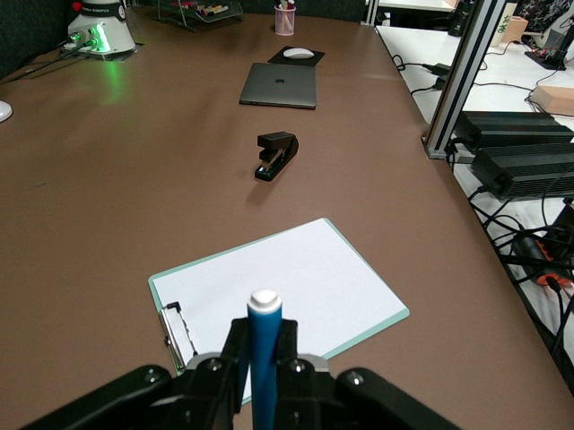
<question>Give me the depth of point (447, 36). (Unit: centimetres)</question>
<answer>164.5</answer>
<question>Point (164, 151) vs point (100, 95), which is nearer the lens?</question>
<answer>point (164, 151)</answer>
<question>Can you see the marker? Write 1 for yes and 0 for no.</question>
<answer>1</answer>
